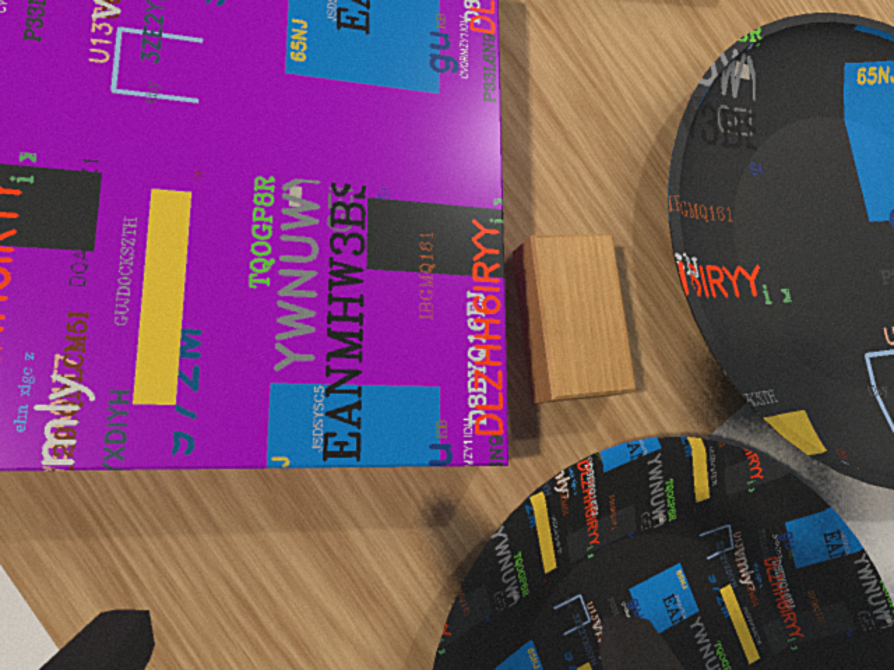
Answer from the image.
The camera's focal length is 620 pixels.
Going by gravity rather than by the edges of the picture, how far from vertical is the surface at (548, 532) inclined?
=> 60°
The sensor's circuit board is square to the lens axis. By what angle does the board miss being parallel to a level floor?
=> 17°
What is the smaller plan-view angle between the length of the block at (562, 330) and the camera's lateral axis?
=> 84°
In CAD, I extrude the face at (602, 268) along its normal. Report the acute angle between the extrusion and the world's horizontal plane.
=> 90°
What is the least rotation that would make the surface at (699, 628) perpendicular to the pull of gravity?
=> 0°
